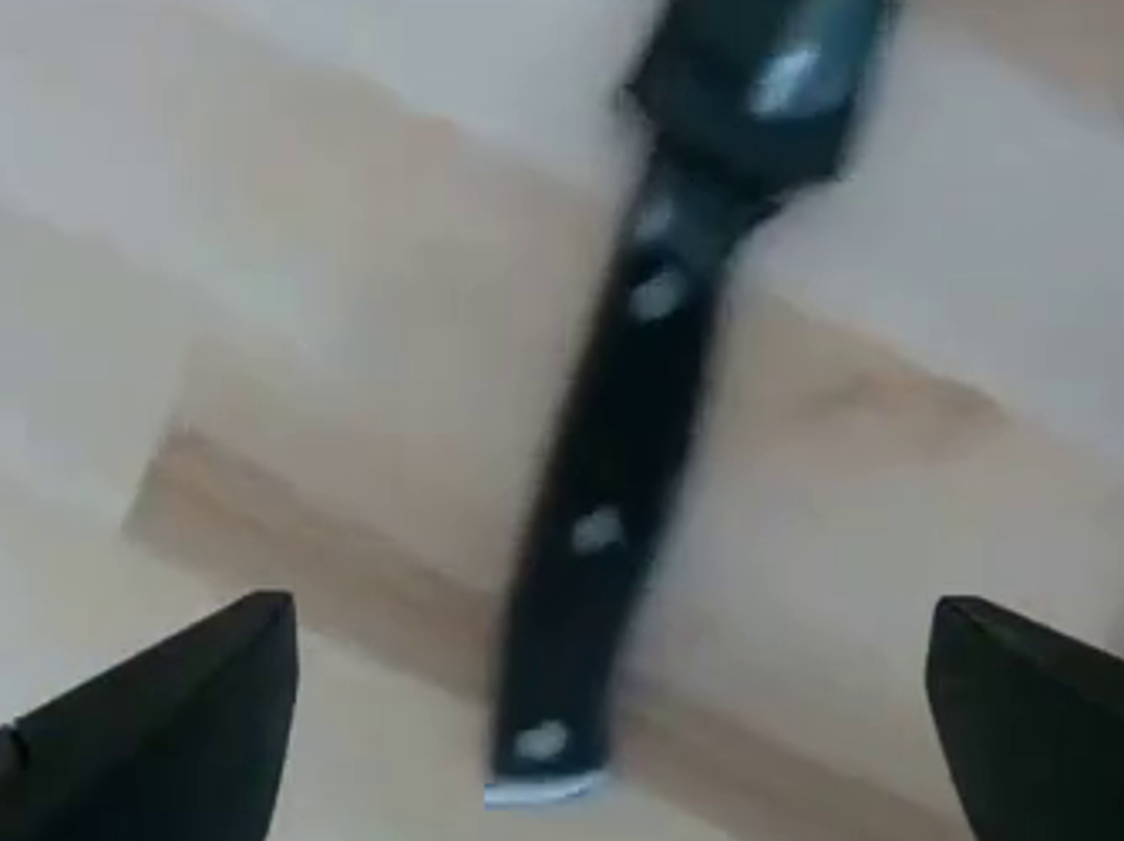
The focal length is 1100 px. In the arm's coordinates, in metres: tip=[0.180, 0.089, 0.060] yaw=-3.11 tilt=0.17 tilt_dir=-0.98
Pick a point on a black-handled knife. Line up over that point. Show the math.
Black-handled knife: at (664, 348)
Spot straight below the gripper: (618, 488)
Offset right in the image ≈ 0.006 m
Offset up in the image ≈ 0.022 m
Image right, in the arm's axes = (cos(yaw), sin(yaw)) = (cos(-3.11), sin(-3.11)) = (-1.000, -0.032)
Image up, in the arm's axes = (-sin(yaw), cos(yaw)) = (0.032, -1.000)
Move = offset right · image right + offset up · image up = 0.006 · (-1.000, -0.032) + 0.022 · (0.032, -1.000) = (-0.005, -0.022) m
Target = tip + move = (0.180, 0.089) + (-0.005, -0.022) = (0.175, 0.067) m
Length of the move = √((-0.005)² + (-0.022)²) = 0.023 m
Lined up before the move (within 0.02 m)? 0.023 ≥ 0.02, so no
